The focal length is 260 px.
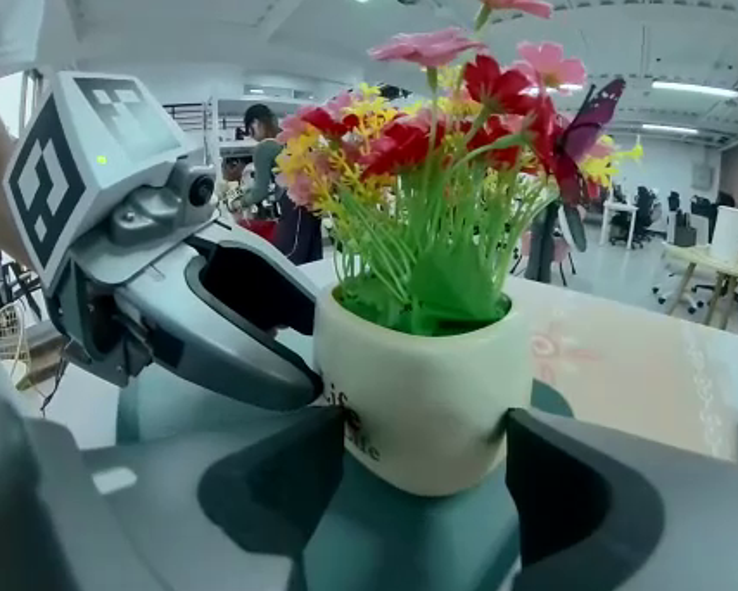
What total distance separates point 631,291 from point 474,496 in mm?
2965

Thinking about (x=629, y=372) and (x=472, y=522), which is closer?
(x=472, y=522)

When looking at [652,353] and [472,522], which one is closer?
[472,522]

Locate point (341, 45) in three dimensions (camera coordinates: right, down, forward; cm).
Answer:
(-53.3, -323.4, 267.4)

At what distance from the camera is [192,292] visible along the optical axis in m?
0.114

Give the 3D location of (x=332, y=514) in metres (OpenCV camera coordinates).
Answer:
(-0.023, 0.108, 0.111)

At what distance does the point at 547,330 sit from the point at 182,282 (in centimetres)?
29.5

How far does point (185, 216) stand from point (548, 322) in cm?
32.8

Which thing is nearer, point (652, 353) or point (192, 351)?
point (192, 351)

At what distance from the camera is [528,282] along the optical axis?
13.69 inches

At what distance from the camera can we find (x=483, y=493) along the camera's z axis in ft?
0.342

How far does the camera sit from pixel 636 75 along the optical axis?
179.3 cm

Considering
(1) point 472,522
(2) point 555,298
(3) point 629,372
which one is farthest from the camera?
(2) point 555,298

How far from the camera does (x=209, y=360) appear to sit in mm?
103

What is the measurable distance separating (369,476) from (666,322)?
36.8 cm

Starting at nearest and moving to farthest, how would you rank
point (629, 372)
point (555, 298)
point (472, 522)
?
point (472, 522)
point (629, 372)
point (555, 298)

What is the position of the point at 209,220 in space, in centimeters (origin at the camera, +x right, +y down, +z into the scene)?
(-10.2, -4.6, 15.6)

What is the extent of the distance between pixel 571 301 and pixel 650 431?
8.41 inches

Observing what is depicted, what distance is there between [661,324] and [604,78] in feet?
16.571

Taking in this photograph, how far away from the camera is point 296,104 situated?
2294mm

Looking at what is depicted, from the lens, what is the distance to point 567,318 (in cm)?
24.2

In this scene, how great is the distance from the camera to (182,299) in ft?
0.356

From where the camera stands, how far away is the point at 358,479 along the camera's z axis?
12.8 cm
